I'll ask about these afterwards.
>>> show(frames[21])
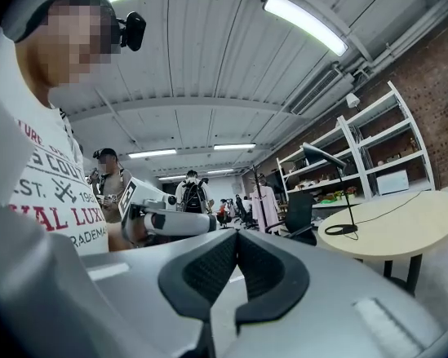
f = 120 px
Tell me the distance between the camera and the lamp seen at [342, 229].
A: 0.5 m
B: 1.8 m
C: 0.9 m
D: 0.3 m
A
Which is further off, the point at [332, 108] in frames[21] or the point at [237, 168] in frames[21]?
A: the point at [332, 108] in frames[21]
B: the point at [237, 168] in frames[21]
B
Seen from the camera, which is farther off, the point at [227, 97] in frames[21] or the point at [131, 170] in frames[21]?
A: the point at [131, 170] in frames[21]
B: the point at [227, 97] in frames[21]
A
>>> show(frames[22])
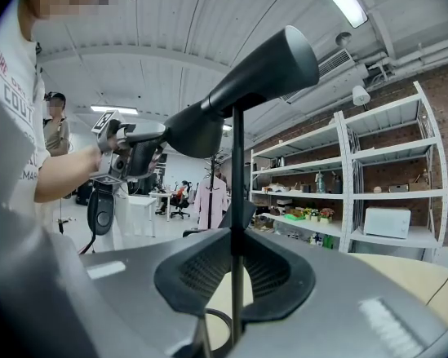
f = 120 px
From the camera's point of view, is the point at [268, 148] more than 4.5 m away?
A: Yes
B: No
B
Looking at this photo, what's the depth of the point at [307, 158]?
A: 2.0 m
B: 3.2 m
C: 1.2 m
A
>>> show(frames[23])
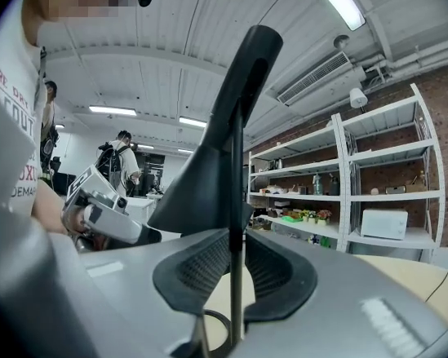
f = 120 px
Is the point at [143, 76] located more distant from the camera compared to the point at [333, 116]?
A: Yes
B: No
A
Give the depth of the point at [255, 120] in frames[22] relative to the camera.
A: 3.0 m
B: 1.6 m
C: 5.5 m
A
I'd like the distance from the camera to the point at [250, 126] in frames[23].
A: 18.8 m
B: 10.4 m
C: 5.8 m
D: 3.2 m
D
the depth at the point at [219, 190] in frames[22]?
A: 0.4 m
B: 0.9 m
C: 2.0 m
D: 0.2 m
C
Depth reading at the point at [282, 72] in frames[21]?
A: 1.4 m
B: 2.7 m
A
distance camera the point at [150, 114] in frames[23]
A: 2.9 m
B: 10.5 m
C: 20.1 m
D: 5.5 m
A
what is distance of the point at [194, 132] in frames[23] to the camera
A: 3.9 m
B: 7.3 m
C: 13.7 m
A
